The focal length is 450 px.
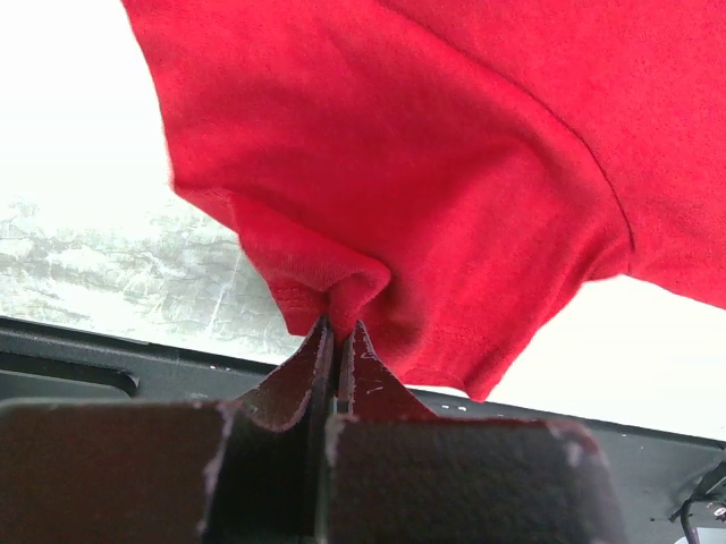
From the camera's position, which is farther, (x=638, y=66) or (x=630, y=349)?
(x=630, y=349)

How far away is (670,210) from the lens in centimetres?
18.6

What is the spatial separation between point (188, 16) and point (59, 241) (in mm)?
87

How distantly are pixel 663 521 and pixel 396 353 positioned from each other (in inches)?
13.64

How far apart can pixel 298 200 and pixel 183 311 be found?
65mm

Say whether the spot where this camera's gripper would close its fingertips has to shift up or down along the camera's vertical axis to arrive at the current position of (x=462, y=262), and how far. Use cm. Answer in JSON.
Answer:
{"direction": "up", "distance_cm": 2.3}

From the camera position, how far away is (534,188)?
6.84 inches

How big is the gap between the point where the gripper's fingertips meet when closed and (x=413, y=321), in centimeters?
4.7

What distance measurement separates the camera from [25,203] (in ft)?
0.47

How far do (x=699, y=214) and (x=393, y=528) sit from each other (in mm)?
218

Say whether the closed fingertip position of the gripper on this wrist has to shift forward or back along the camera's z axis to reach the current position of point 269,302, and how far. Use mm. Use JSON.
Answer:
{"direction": "forward", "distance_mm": 31}

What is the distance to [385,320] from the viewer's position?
0.616 ft

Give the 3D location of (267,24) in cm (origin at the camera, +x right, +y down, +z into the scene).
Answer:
(-2.7, -7.3, 12.8)

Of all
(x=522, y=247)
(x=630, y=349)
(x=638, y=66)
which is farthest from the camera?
(x=630, y=349)

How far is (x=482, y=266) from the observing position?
7.35 inches

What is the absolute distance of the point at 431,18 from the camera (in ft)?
0.45

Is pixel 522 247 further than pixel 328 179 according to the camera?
Yes

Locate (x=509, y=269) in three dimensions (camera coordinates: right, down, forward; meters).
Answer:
(0.064, -0.002, 0.191)

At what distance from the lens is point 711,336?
254 mm

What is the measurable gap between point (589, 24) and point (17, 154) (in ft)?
0.61

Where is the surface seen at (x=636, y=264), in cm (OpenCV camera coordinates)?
(12.7, -0.5, 20.2)

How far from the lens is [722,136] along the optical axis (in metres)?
0.17

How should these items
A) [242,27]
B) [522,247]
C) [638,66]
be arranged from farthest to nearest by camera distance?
[522,247] → [638,66] → [242,27]

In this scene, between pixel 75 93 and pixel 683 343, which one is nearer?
pixel 75 93

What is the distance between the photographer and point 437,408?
0.774ft

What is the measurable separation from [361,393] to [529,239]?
5.09 inches

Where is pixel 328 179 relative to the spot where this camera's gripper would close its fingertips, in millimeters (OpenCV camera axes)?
(-6, -52, 10)
